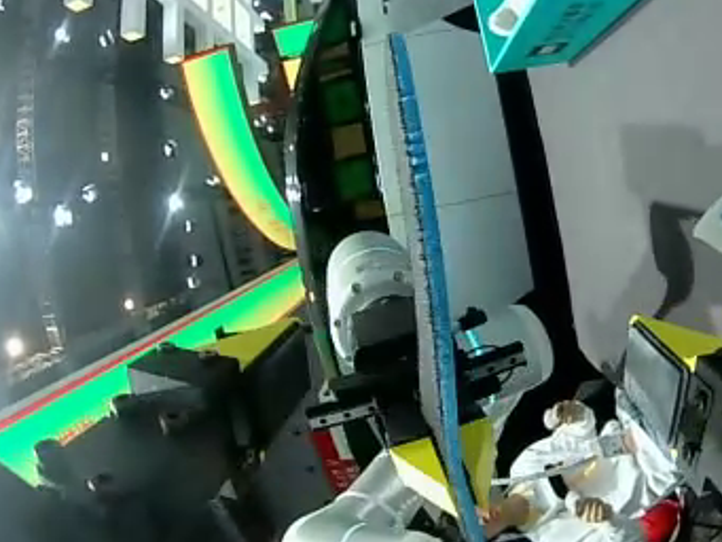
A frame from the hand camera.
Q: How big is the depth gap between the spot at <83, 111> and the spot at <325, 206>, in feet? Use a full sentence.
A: The depth offset of the spot at <83, 111> relative to the spot at <325, 206> is 7.1 feet.
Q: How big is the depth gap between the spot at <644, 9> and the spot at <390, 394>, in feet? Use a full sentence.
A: The depth offset of the spot at <644, 9> relative to the spot at <390, 394> is 0.3 feet.
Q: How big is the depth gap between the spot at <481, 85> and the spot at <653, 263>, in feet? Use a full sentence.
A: The depth offset of the spot at <481, 85> relative to the spot at <653, 263> is 6.2 feet.
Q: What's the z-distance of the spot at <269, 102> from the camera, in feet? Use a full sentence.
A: The z-distance from the camera to the spot at <269, 102> is 21.1 feet.
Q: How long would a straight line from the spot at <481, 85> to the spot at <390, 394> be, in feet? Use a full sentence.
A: The spot at <390, 394> lies at a distance from the spot at <481, 85> of about 8.3 feet.
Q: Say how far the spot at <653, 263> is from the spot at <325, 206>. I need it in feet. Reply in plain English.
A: Straight-line distance, the spot at <653, 263> to the spot at <325, 206>: 7.7 feet.
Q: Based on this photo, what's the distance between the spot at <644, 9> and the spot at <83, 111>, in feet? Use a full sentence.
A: A string stretched from the spot at <644, 9> to the spot at <83, 111> would measure 20.8 feet.
